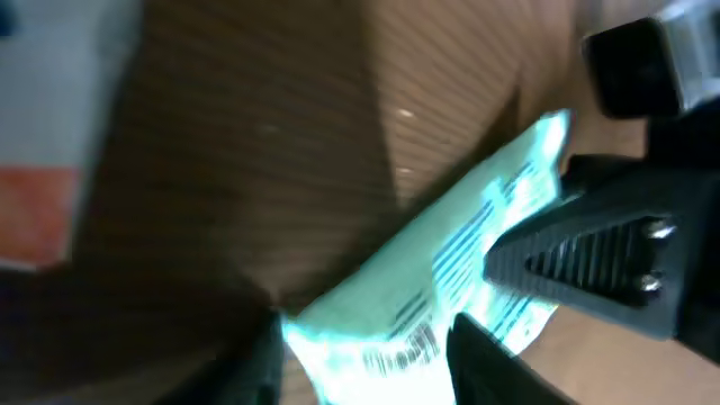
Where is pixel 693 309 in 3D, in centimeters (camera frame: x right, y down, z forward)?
(12.2, 3.9, 13.3)

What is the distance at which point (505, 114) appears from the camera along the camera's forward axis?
146 mm

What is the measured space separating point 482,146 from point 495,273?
0.05 metres

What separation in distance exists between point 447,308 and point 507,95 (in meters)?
0.09

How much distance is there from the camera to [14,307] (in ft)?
0.18

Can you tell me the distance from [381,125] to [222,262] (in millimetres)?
52

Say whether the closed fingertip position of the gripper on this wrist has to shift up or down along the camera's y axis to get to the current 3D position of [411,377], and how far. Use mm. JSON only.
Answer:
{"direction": "down", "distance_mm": 22}

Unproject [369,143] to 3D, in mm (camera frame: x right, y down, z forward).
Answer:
(2, -16, 96)

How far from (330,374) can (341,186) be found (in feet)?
0.17

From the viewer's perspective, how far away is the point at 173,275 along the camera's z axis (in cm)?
7.0

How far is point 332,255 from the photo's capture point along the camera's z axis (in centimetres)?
10.1

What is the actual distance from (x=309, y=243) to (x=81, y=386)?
0.05 metres

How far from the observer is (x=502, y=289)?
0.14 meters

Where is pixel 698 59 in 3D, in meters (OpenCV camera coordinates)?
(0.121, -0.052, 0.131)

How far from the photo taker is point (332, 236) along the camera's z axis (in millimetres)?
99

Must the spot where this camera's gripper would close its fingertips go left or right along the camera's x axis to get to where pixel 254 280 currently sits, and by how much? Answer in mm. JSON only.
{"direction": "left", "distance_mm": 24}

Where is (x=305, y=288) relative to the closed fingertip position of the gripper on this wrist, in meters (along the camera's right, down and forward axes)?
(-0.014, -0.011, 0.003)

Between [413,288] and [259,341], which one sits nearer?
[259,341]

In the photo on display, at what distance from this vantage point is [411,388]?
118 mm

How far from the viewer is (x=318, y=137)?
84 mm

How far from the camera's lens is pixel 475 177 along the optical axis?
128mm

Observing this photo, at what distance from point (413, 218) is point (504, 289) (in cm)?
5.0

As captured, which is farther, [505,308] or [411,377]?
[505,308]

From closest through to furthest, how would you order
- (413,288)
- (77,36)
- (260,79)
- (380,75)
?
(77,36) < (260,79) < (380,75) < (413,288)

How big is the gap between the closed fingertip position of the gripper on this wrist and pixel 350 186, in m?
0.04

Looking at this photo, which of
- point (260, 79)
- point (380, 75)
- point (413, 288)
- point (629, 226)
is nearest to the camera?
point (260, 79)

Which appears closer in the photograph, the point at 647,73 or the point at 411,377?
the point at 411,377
